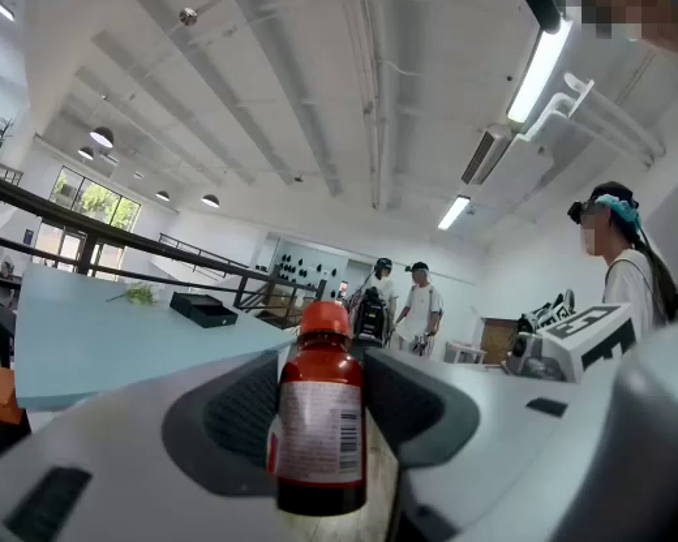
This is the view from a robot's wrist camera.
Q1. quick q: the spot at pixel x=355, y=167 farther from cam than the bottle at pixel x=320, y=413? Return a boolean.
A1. True

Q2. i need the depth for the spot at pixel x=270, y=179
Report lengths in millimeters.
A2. 5110 millimeters

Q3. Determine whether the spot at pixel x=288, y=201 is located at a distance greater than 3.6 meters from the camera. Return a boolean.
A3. True

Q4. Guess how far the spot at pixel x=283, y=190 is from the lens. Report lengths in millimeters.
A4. 5456 millimeters

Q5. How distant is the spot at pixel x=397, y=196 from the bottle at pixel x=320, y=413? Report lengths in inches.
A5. 188.1 inches

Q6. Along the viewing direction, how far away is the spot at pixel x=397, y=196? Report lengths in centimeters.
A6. 430.0 centimeters

